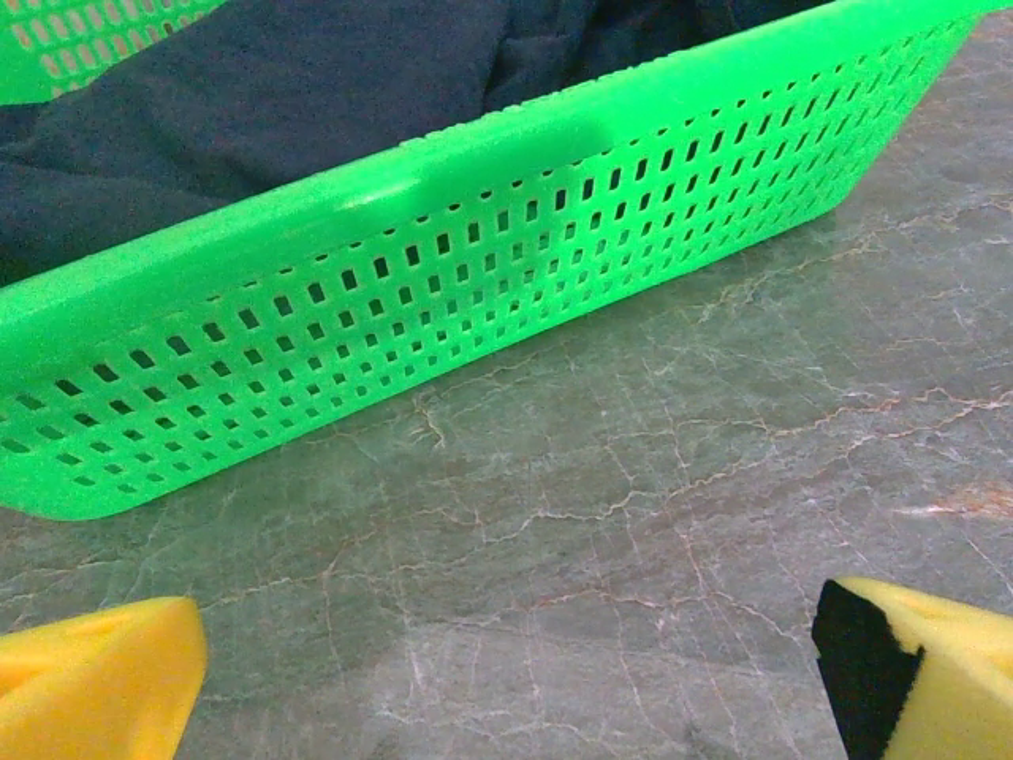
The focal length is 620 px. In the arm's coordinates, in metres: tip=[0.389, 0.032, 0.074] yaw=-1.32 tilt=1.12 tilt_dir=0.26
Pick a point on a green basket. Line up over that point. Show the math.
Green basket: at (149, 355)
Where the gripper would land: (521, 702)
Error right in the image ≈ -0.071 m
Error up in the image ≈ 0.051 m
Image right, in the arm's axes = (cos(yaw), sin(yaw)) = (cos(-1.32), sin(-1.32)) = (0.248, -0.969)
Image up, in the arm's axes = (-sin(yaw), cos(yaw)) = (0.969, 0.248)
Move = error right * image right + error up * image up = -0.071 * (0.248, -0.969) + 0.051 * (0.969, 0.248) = (0.032, 0.081) m
New position = tip + move = (0.389, 0.032) + (0.032, 0.081) = (0.421, 0.113) m
Length of the move = sqrt(0.032^2 + 0.081^2) = 0.087 m
Lined up before moving (within 0.02 m)? 0.087 >= 0.02, so no
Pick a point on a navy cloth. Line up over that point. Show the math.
Navy cloth: at (269, 94)
Where the gripper would land: (521, 702)
Error right in the image ≈ -0.072 m
Error up in the image ≈ 0.158 m
Image right, in the arm's axes = (cos(yaw), sin(yaw)) = (cos(-1.32), sin(-1.32)) = (0.248, -0.969)
Image up, in the arm's axes = (-sin(yaw), cos(yaw)) = (0.969, 0.248)
Move = error right * image right + error up * image up = -0.072 * (0.248, -0.969) + 0.158 * (0.969, 0.248) = (0.135, 0.109) m
New position = tip + move = (0.389, 0.032) + (0.135, 0.109) = (0.524, 0.141) m
Length of the move = sqrt(0.135^2 + 0.109^2) = 0.174 m
Lined up before moving (within 0.02 m)? 0.174 >= 0.02, so no
